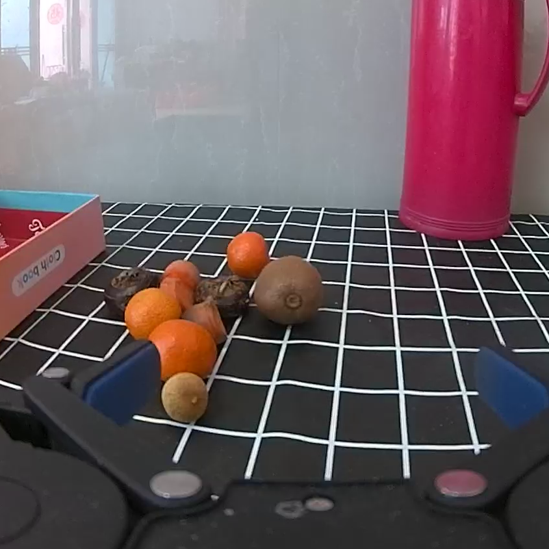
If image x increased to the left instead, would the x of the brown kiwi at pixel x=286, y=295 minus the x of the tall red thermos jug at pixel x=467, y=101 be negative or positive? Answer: positive
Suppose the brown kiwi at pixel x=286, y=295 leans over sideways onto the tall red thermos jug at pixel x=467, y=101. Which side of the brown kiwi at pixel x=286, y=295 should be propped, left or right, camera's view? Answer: right
